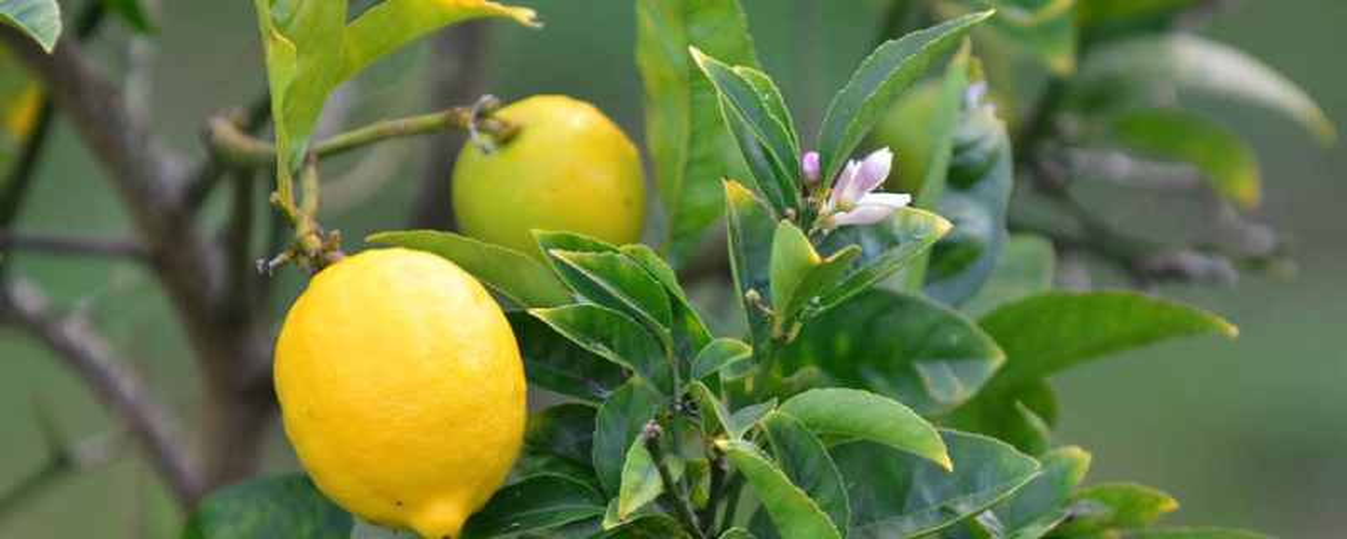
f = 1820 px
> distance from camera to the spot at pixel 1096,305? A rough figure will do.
61 centimetres.
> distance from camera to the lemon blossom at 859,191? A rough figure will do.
51 centimetres.
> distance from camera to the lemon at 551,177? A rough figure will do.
57 centimetres.
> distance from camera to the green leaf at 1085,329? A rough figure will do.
61 centimetres.
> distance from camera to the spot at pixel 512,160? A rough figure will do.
57 centimetres.
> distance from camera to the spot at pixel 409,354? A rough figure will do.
50 centimetres.
